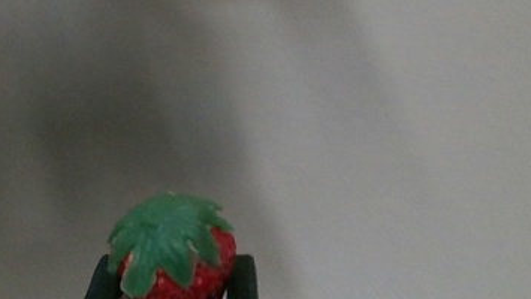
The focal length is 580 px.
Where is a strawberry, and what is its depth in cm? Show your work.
Location: (174, 244)
Endpoints: (109, 257), (234, 257)
Span in the image = 234 − 109 = 125 px
Physical span ≈ 3.2 cm
Depth = focal length × physical span / span in the image = 580 × 3.2 / 125 = 14.8 cm
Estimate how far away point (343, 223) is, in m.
0.233
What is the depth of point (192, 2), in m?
0.263
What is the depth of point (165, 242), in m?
0.143
